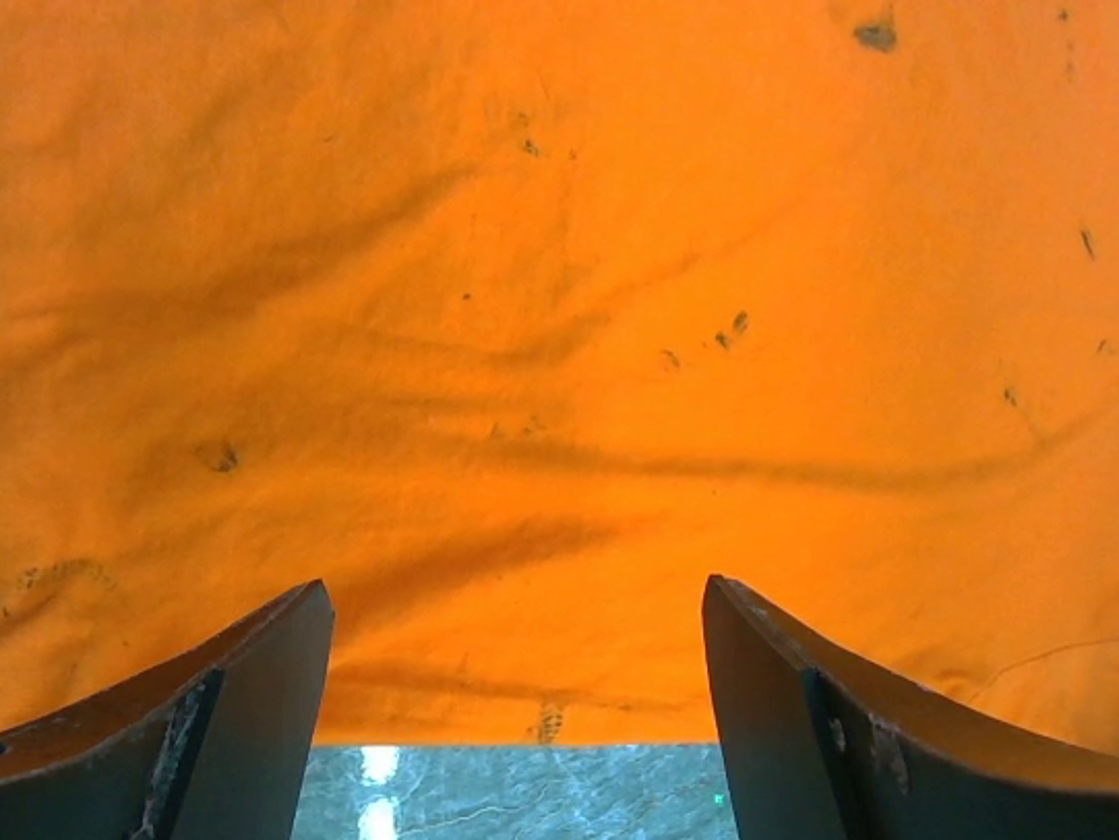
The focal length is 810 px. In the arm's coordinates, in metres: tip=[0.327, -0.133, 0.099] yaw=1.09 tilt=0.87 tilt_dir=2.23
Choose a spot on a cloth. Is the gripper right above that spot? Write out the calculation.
Cloth: pixel (503, 319)
Where the gripper would land: (381, 538)
Offset right in the picture ≈ 0.036 m
Offset up in the picture ≈ 0.061 m
Picture right, in the arm's axes = (cos(yaw), sin(yaw)) = (cos(1.09), sin(1.09)) = (0.462, 0.887)
Picture up, in the arm's axes = (-sin(yaw), cos(yaw)) = (-0.887, 0.462)
Move = offset right × picture right + offset up × picture up = 0.036 × (0.462, 0.887) + 0.061 × (-0.887, 0.462) = (-0.037, 0.060) m
Goal = tip + move = (0.327, -0.133) + (-0.037, 0.060) = (0.290, -0.073) m
Distance to move = √((-0.037)² + 0.060²) = 0.070 m
Lined up (within 0.02 m)? 0.070 ≥ 0.02, so no
